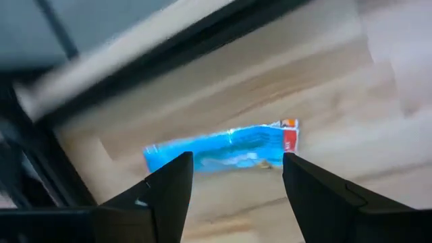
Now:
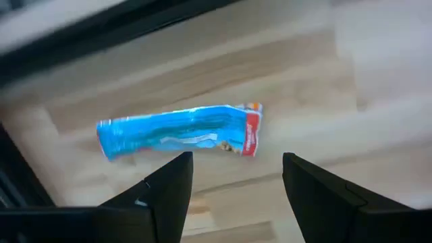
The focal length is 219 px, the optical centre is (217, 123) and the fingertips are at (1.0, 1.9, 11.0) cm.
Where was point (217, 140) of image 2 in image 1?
[256, 159]
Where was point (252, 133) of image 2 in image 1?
[290, 149]
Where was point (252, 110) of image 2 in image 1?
[288, 127]
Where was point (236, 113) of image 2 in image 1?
[273, 131]
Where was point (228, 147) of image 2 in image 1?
[267, 165]
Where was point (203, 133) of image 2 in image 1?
[242, 153]
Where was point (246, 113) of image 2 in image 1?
[283, 130]
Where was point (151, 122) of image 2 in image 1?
[193, 146]
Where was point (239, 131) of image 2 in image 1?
[278, 149]
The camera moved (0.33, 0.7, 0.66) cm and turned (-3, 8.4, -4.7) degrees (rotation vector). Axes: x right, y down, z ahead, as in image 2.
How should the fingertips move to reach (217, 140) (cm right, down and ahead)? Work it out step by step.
Match in image 1: (256, 159)
Lens distortion: small
Corrected for the turn = (256, 159) rotated by (3, -8.4, 4.7) degrees = (221, 149)
Disparity in y = 149 - 140 = 9 px, too small to triangulate
Estimated depth ~ 16.3 cm
Right of the camera = (x - centre x) * depth / focal length = (217 - 217) * 16.3 / 219 = 0.0 cm
Down from the camera = (y - centre y) * depth / focal length = (140 - 123) * 16.3 / 219 = 1.3 cm
Offset = (right, down, depth) - fingertips = (0.0, 1.3, 16.3) - (1.0, 1.9, 11.0) = (-1.0, -0.6, 5.3) cm
Between the fingers? no
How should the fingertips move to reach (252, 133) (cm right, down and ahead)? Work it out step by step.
Match in image 1: (290, 149)
Lens distortion: small
Corrected for the turn = (290, 149) rotated by (3, -8.4, 4.7) degrees = (254, 141)
Disparity in y = 141 - 133 = 8 px, too small to triangulate
Estimated depth ~ 15.9 cm
Right of the camera = (x - centre x) * depth / focal length = (252 - 217) * 15.9 / 219 = 2.5 cm
Down from the camera = (y - centre y) * depth / focal length = (133 - 123) * 15.9 / 219 = 0.7 cm
Offset = (right, down, depth) - fingertips = (2.5, 0.7, 15.9) - (1.0, 1.9, 11.0) = (1.5, -1.2, 4.9) cm
Between the fingers? no
